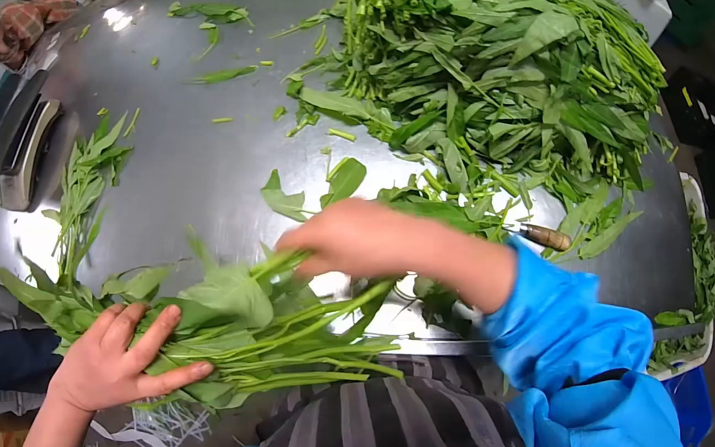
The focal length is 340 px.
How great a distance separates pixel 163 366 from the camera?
22.3 centimetres

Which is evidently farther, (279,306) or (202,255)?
(202,255)

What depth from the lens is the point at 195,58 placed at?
0.663 metres

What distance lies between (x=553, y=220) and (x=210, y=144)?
0.640 meters

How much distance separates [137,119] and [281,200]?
0.440 metres

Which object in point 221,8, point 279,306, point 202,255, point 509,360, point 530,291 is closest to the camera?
point 530,291

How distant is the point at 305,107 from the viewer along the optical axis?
23.02 inches

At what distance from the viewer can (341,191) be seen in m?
0.550

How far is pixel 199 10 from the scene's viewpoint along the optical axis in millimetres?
719

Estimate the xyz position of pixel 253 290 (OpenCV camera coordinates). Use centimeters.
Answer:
(-8.9, 5.7, 27.8)

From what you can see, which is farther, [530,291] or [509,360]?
[509,360]

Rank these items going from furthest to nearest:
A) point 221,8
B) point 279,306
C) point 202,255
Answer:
point 221,8 → point 202,255 → point 279,306

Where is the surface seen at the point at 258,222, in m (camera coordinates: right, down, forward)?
(-0.164, -0.002, 0.545)

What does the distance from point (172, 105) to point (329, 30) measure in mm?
383

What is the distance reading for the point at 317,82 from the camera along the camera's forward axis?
1.990ft

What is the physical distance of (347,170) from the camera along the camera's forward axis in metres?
0.559

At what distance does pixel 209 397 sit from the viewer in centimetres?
23.7

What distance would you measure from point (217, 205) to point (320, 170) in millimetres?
191

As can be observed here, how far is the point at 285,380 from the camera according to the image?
1.021 feet

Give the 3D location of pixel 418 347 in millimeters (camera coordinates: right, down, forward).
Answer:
(89, 170, 446)

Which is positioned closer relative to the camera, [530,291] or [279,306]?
[530,291]

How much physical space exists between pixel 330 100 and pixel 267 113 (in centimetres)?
12.4

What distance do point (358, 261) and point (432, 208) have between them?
0.270m
